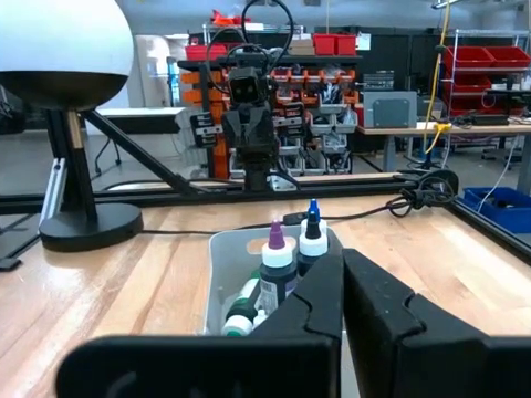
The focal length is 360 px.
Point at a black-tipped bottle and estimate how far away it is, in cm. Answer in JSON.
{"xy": [312, 239], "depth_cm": 34.4}
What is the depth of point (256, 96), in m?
0.578
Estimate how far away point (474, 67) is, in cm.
366.5
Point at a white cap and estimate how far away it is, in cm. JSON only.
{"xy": [239, 325], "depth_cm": 32.7}
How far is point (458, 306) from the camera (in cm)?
40.4
